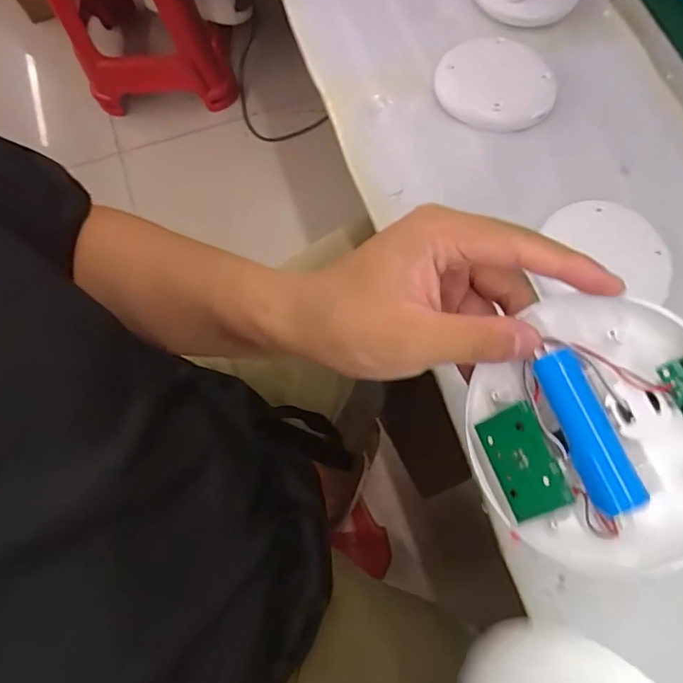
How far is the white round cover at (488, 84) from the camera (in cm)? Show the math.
Opposite edges: (433, 86), (557, 86)
Actual size ≈ 11.0 cm
Size in the image = 557 − 433 = 124 px
Focal length ≈ 520 px
Depth = focal length × actual size ÷ size in the image = 520 × 11.0 ÷ 124 = 46.1 cm
